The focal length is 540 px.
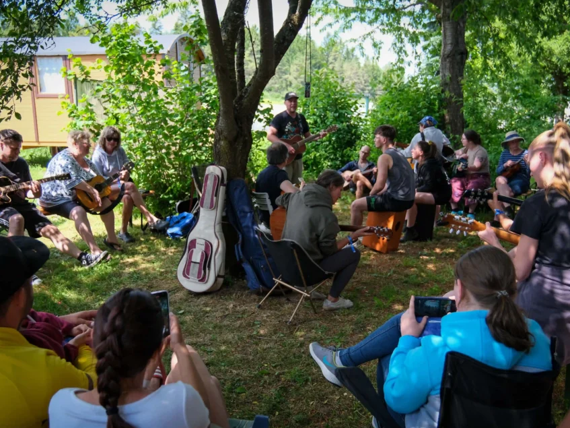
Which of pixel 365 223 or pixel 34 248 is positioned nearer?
pixel 34 248

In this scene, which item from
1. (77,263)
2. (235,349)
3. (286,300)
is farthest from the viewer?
(77,263)

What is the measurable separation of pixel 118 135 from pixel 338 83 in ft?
18.2

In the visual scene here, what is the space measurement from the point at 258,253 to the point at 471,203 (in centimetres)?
400

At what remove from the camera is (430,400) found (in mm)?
2119

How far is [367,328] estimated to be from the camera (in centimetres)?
448

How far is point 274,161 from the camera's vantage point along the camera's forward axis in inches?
237

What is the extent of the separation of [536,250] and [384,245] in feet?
12.7

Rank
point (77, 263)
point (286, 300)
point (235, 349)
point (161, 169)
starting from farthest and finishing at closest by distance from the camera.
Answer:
point (161, 169) > point (77, 263) > point (286, 300) > point (235, 349)

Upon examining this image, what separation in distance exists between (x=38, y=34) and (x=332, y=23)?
46.2 ft

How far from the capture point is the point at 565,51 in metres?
16.3

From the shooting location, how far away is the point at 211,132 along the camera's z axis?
7.59m

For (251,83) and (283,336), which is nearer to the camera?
(283,336)

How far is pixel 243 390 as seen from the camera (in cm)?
354

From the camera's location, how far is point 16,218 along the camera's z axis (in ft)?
18.2

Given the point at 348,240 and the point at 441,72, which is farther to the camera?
the point at 441,72

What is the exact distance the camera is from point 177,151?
7.56 meters

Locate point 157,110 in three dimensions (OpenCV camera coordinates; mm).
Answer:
(-1766, -1422, 7407)

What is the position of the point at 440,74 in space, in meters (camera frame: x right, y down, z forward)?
(3.12, -2.79, 10.75)

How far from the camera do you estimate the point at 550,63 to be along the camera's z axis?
1723 cm

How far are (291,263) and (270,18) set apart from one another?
84.9 inches

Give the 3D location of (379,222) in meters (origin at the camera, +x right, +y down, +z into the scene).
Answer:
(1.18, 0.10, 6.69)

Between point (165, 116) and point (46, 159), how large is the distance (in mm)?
9147
